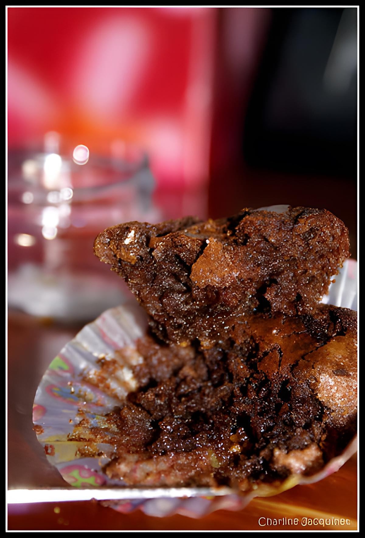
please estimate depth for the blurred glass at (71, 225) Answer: 0.262 meters
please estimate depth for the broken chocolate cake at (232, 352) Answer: 0.159 meters
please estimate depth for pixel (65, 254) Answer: 0.239 meters
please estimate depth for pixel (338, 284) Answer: 0.169 meters
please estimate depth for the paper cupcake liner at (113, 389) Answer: 0.164 meters
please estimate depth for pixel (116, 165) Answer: 0.311 meters
